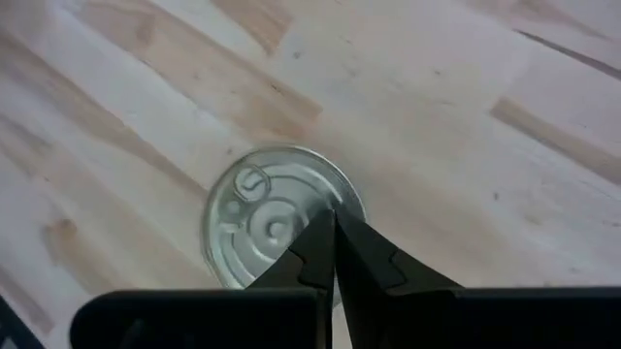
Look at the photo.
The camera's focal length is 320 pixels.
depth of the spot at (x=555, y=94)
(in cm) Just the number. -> 15.8
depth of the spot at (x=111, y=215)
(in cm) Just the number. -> 23.5
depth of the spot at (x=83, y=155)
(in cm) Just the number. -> 24.5
